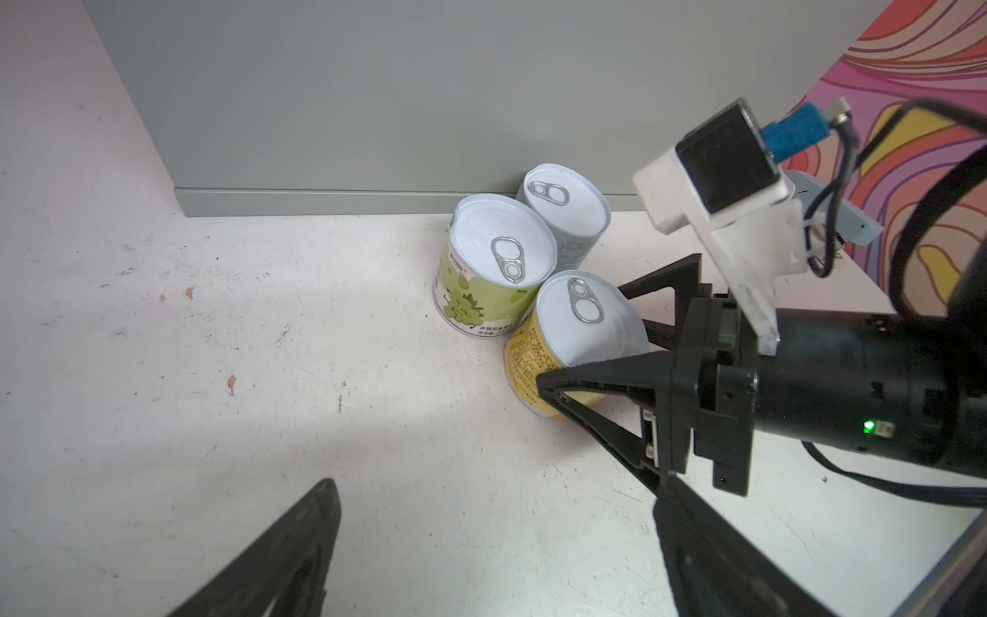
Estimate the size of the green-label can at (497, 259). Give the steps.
True span ~ 9.4 cm
Opposite edges: (473, 334), (517, 201)
Span in pixels = sqrt((517 - 473)**2 + (334 - 201)**2) = 140 px
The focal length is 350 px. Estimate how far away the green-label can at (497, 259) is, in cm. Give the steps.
Distance = focal length * true span / span in pixels = 350 * 9.4 / 140 = 23.5 cm
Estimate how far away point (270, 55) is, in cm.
17.9
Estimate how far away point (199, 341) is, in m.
0.194
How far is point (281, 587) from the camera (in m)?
0.071
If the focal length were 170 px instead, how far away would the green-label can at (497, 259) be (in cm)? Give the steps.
Distance = focal length * true span / span in pixels = 170 * 9.4 / 140 = 11.4 cm
